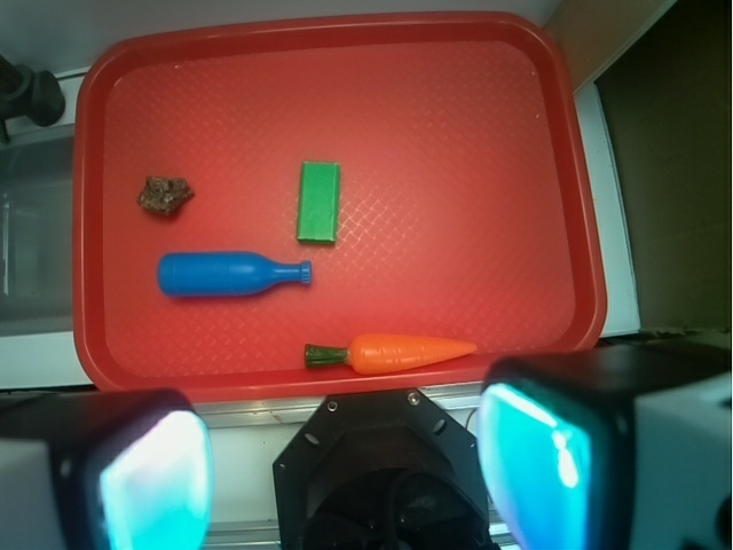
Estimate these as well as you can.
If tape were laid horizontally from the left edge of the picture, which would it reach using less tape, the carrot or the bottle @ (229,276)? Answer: the bottle
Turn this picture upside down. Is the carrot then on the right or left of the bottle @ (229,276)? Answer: left
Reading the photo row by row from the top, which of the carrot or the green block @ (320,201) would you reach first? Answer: the green block
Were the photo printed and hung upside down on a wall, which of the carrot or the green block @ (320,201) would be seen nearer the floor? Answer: the green block
